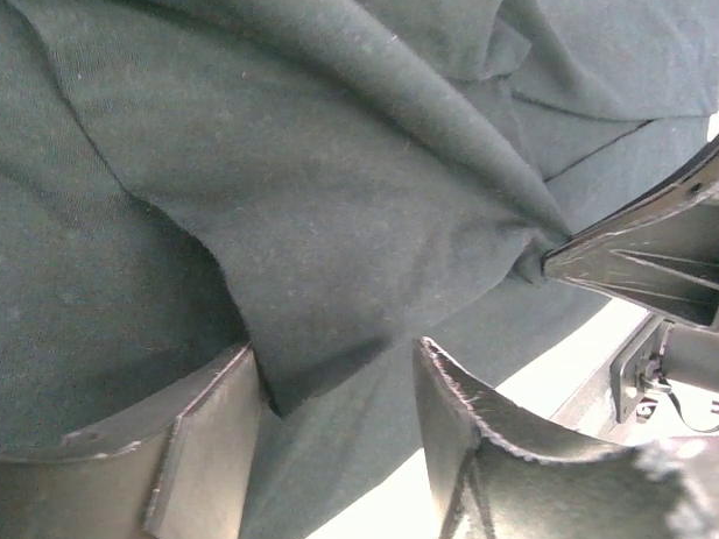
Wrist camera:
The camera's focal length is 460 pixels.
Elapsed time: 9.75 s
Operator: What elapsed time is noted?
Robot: The elapsed time noted is 9.75 s.
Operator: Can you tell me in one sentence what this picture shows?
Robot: A dark greenish-grey cloth lies in folds on a white surface, with gripper fingers at the bottom edge and another dark gripper-like part pinching the fabric on the right.
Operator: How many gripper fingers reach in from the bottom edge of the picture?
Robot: Two fingers
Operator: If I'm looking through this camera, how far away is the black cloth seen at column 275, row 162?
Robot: approximately 15.5 cm
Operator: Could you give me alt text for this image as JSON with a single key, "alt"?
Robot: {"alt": "Close-up from a gripper camera of rumpled dark fabric on a white surface"}
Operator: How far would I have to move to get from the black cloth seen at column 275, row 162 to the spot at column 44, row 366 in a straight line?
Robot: approximately 9.2 cm
